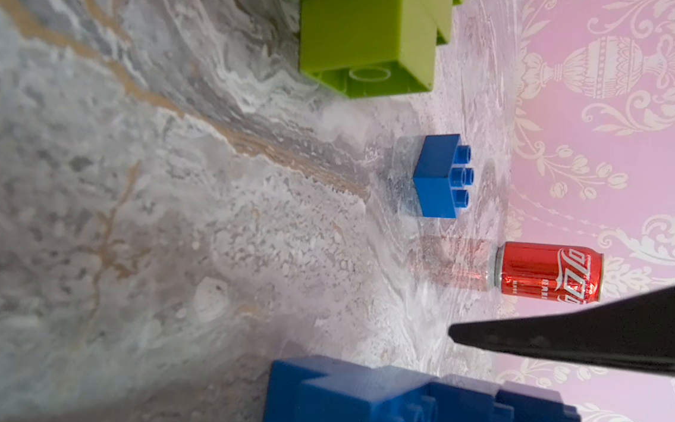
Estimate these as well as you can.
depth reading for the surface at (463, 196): 223 millimeters
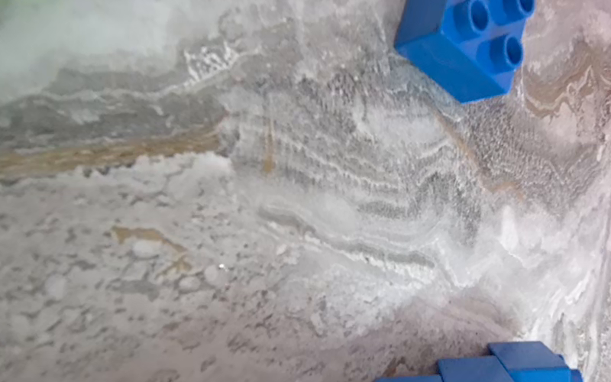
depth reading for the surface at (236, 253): 126 millimeters
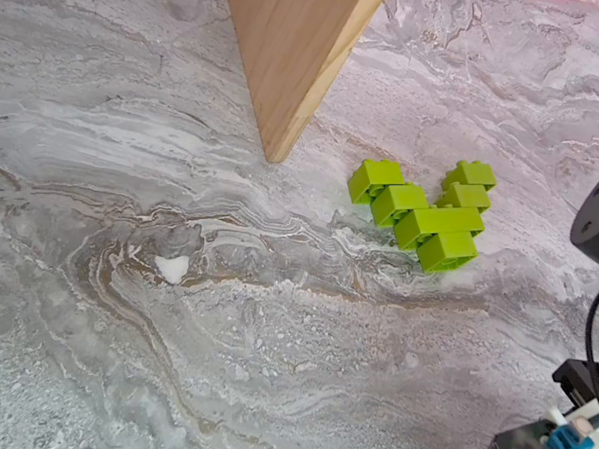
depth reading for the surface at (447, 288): 400 millimeters
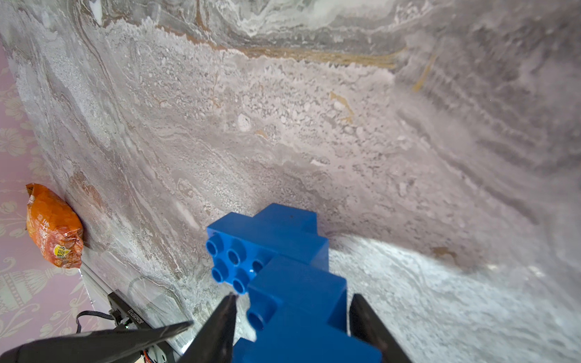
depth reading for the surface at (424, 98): 89 millimeters
